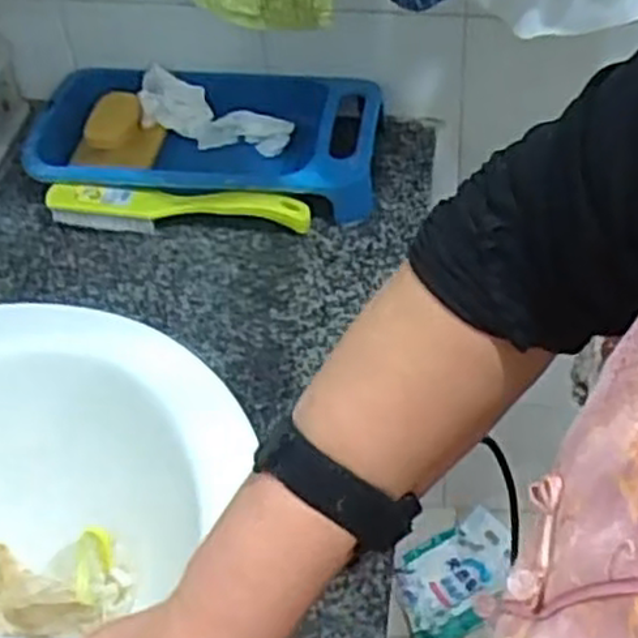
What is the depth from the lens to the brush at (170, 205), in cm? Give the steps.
Opposite edges: (45, 206), (311, 216)
Actual span parallel to the image plane ~ 23.7 cm
Apparent span = sqrt((311 - 45)**2 + (216 - 206)**2) = 266 px
Focal length ~ 900 px
Distance from the camera = focal length * actual span / apparent span = 900 * 23.7 / 266 = 80.2 cm
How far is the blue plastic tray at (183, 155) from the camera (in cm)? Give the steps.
Opposite edges: (34, 119), (373, 153)
Actual span parallel to the image plane ~ 32.7 cm
Apparent span = sqrt((373 - 34)**2 + (153 - 119)**2) = 341 px
Distance from the camera = focal length * actual span / apparent span = 900 * 32.7 / 341 = 86.3 cm
